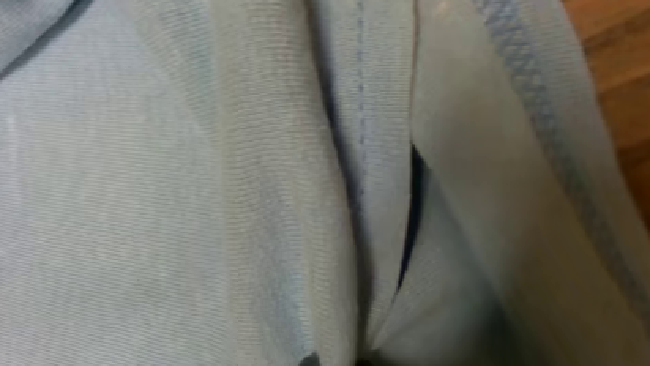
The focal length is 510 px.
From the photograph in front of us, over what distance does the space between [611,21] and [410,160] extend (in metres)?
0.04

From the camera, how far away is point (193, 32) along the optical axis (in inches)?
3.98

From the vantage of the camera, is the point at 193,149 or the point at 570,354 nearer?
the point at 570,354

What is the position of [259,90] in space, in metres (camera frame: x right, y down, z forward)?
(-0.012, -0.017, 0.094)

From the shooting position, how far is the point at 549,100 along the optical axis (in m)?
0.09

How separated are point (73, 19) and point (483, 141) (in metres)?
0.09

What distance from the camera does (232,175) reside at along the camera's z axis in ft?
0.33

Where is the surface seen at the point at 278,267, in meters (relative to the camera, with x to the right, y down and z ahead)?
(-0.009, 0.016, 0.096)

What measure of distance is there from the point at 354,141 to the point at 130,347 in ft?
0.22

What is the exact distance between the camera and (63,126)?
116 millimetres

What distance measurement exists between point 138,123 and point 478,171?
7.1 centimetres

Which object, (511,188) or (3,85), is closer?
(511,188)

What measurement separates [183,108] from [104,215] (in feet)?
0.10

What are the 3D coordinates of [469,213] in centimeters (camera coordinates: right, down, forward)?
(2.5, 0.5, 8.8)

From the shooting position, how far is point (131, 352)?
0.362ft

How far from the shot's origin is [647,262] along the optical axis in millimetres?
81

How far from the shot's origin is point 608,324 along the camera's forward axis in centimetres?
8.0

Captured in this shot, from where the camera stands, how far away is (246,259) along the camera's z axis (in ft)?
0.32

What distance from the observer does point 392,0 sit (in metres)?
0.09
